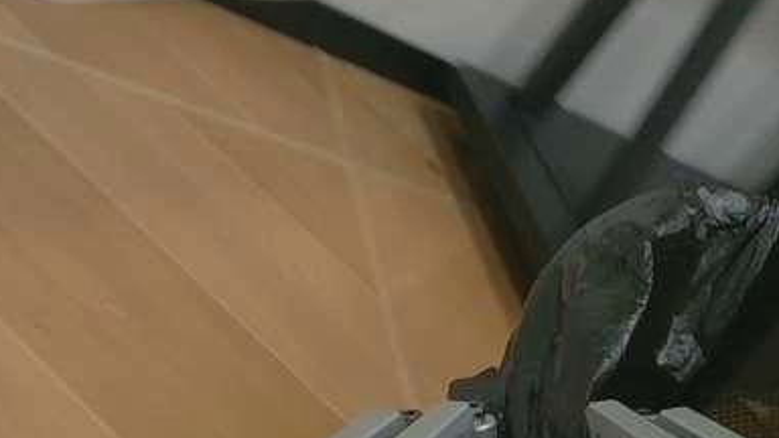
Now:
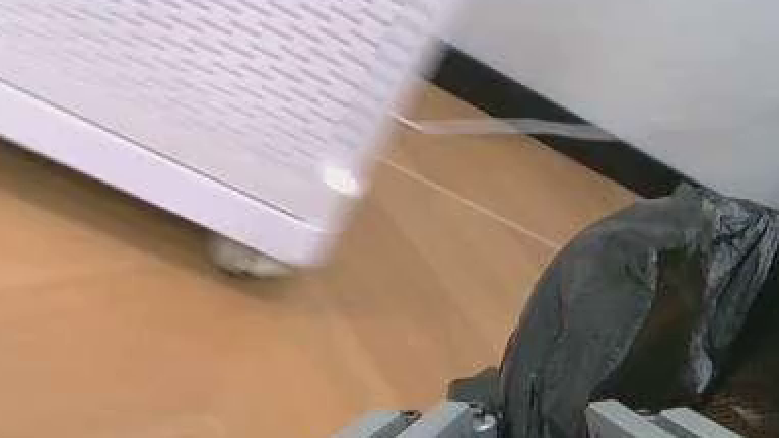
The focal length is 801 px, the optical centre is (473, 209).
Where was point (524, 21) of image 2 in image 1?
out of view
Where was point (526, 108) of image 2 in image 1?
out of view
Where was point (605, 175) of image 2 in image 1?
[305, 43]
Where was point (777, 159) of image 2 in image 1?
[490, 10]
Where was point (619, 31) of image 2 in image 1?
out of view
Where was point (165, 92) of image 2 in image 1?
out of view
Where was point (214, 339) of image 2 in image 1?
out of view
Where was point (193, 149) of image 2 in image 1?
out of view
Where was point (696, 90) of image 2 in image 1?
out of view
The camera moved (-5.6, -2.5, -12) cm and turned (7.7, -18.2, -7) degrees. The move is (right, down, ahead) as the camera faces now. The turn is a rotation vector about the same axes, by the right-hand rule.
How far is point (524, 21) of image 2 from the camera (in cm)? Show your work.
In image 1: out of view, so can't triangulate
Depth ≈ 104.2 cm
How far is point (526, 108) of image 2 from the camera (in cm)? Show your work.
In image 1: out of view, so can't triangulate
Depth ≈ 109.6 cm
